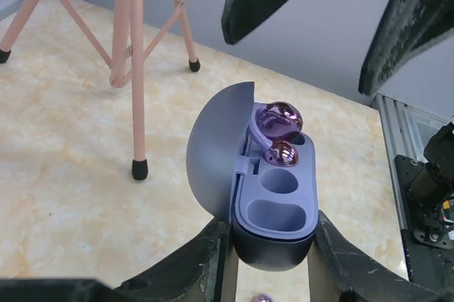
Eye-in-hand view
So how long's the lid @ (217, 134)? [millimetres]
I'd guess 46 mm.
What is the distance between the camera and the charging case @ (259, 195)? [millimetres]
That's 116 mm.
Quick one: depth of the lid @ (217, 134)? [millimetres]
Close to 122 mm.
